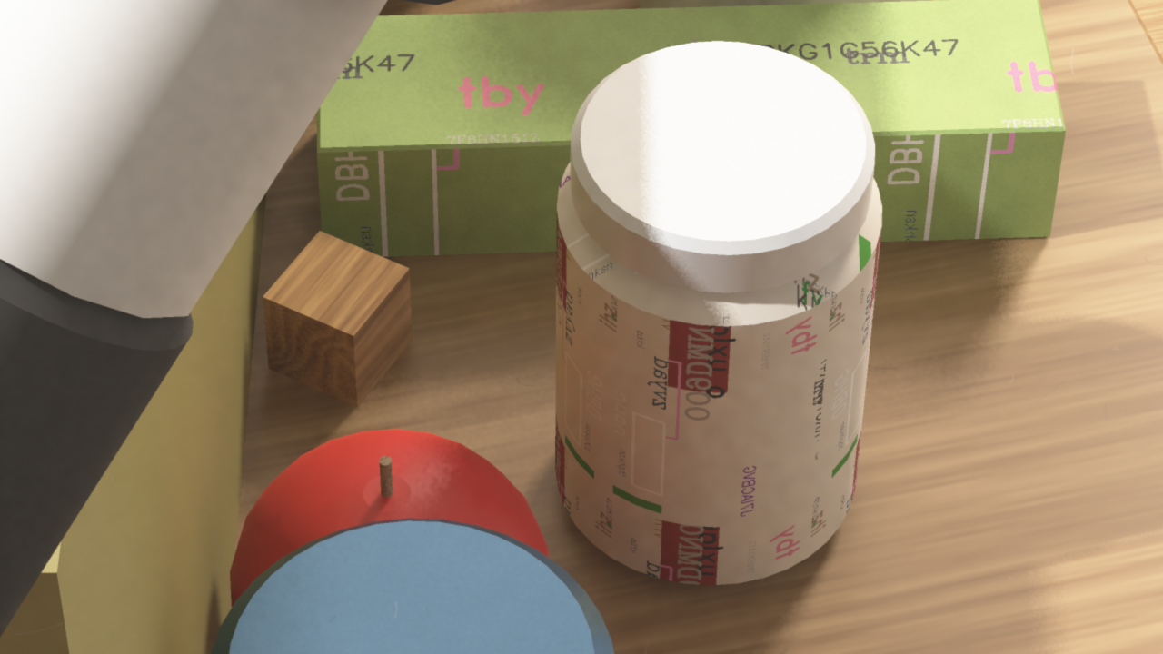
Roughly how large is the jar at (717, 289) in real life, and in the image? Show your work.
Real span: about 12.1 cm
Edges: (712, 584), (722, 42)
Span in pixels = sqrt((722 - 712)^2 + (584 - 42)^2) = 542 px
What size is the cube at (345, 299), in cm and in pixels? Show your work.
Real span: about 3.4 cm
Edges: (308, 385), (367, 250)
Span in pixels = sqrt((367 - 308)^2 + (385 - 250)^2) = 147 px
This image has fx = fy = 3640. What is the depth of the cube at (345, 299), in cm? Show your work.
Depth = focal length * real span / span in pixels = 3640 * 3.4 / 147 = 84.2 cm
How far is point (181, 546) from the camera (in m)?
0.697
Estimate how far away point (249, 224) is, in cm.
84.1
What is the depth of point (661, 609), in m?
0.802
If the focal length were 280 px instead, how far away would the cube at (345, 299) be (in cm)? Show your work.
Depth = focal length * real span / span in pixels = 280 * 3.4 / 147 = 6.5 cm
